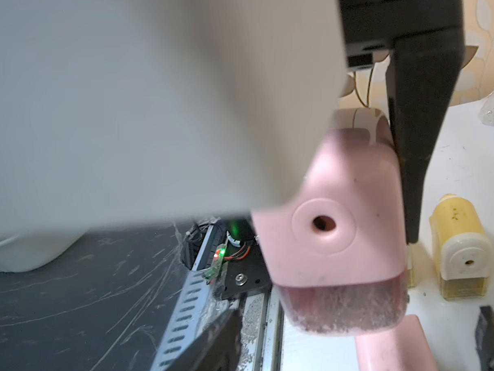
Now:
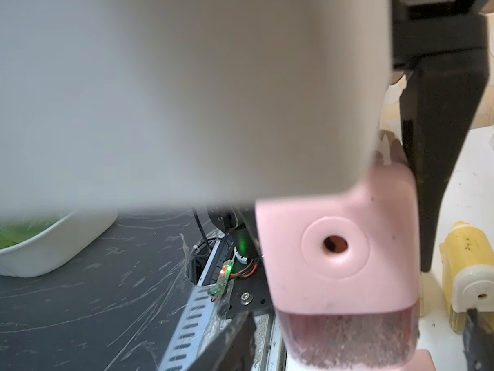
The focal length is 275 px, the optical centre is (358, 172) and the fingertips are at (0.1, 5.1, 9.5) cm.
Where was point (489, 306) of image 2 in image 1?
[476, 272]
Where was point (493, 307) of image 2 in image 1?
[480, 273]
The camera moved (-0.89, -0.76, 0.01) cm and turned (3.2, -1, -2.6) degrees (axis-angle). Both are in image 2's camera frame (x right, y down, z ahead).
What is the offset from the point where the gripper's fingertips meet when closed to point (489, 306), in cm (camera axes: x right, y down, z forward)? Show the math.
Same point in image 1: (476, 272)
Lens distortion: small, but non-square pixels can throw off triangulation
Depth ≈ 25.6 cm
Right of the camera ≈ 12.1 cm
Down from the camera ≈ 11.6 cm
From the fingertips = (right, down, depth) - fingertips = (12.1, 11.6, 25.6) - (0.1, 5.1, 9.5) = (12.0, 6.5, 16.1) cm
Between the fingers? no
